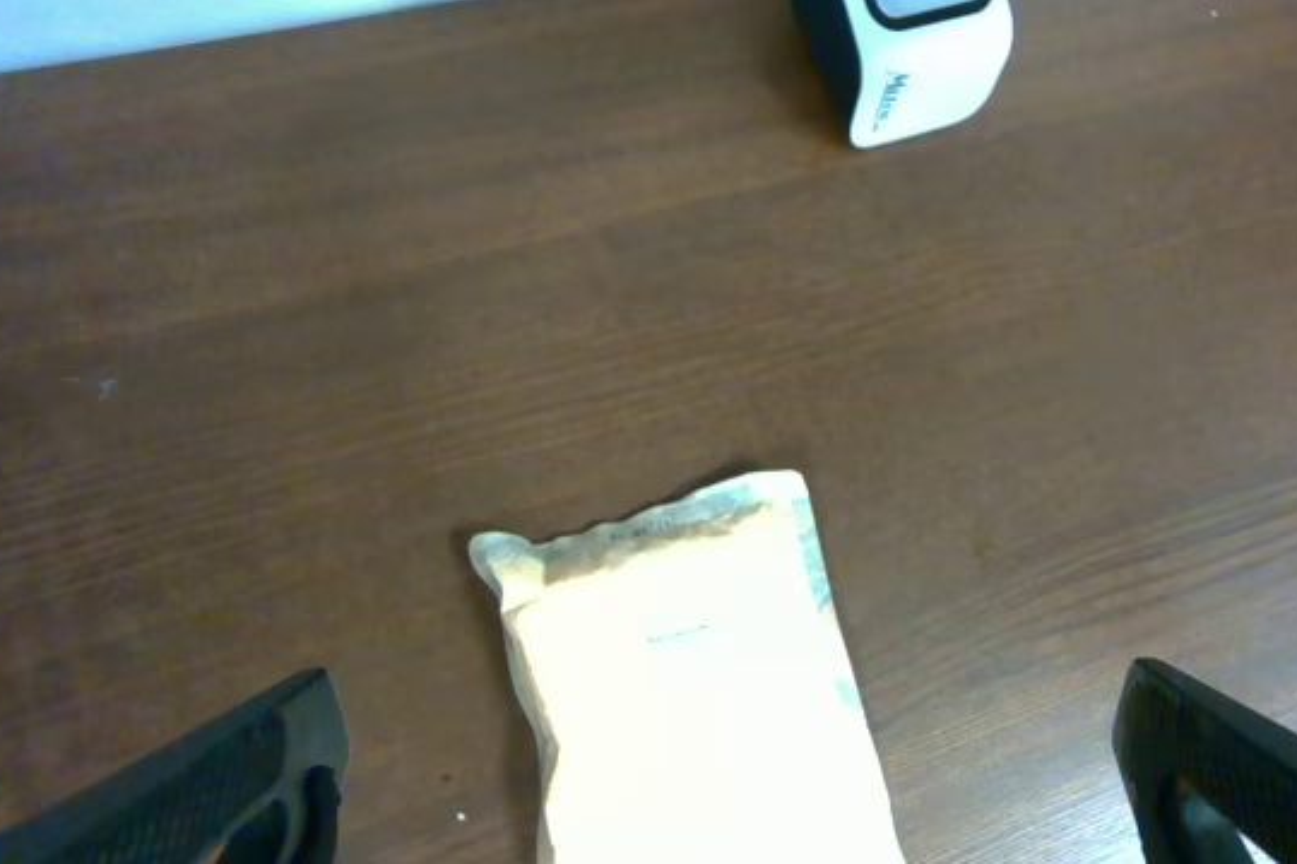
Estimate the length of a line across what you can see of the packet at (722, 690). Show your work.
Actual size ≈ 13.6 cm
Edges: (535, 733), (848, 662)
Apparent size = √((848 − 535)² + (733 − 662)²) = 321 px
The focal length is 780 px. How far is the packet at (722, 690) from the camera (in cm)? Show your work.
Distance = focal length × actual size / apparent size = 780 × 13.6 / 321 = 33.0 cm
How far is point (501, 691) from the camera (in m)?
0.331
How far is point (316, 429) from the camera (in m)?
0.348
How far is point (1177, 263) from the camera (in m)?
0.446
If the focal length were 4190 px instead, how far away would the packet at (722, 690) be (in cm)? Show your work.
Distance = focal length × actual size / apparent size = 4190 × 13.6 / 321 = 177.5 cm
